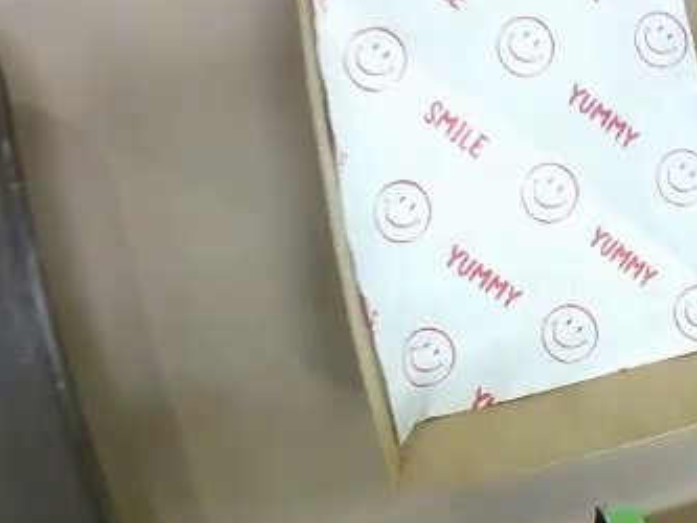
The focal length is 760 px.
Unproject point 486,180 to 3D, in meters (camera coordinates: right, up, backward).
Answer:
(0.040, 0.024, -0.218)

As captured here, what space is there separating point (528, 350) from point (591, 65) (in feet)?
0.292

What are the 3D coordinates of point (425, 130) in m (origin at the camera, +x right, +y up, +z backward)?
(0.022, 0.038, -0.215)

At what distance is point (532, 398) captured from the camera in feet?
0.739

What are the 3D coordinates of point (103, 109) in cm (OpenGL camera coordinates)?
(-7.2, 4.4, -21.2)

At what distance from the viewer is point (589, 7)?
211mm

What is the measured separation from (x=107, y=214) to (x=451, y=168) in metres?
0.101

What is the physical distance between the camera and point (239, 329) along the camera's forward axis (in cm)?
22.0

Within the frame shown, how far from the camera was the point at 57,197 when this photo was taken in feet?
0.700

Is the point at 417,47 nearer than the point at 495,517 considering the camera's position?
Yes

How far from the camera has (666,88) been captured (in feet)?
0.712

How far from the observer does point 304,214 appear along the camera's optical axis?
0.217m

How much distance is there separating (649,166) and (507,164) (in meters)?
0.046

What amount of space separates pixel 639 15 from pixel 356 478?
0.168 metres

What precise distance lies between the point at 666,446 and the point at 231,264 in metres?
0.152

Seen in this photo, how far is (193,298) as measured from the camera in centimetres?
21.8

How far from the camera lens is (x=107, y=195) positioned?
0.702 ft

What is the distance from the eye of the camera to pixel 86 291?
217 millimetres
